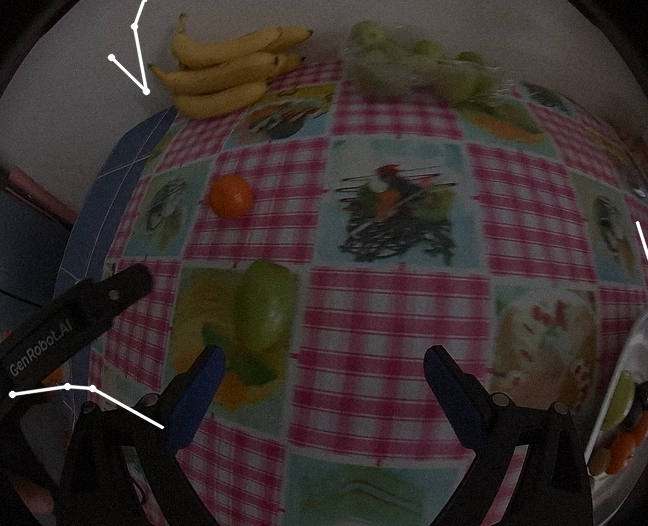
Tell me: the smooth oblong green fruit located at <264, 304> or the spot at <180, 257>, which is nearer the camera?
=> the smooth oblong green fruit located at <264, 304>
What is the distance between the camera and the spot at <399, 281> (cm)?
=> 15.4 cm
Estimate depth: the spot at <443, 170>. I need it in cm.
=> 16.8 cm
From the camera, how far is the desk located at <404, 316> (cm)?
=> 14.7 cm
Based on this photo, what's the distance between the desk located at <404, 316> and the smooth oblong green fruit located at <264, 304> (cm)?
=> 8.5 cm
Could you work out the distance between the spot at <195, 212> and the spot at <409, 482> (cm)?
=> 28.7 cm
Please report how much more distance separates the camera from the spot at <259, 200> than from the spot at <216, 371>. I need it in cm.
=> 10.2 cm
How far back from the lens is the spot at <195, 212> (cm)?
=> 21.6 cm
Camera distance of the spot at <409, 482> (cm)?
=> 11.2 cm
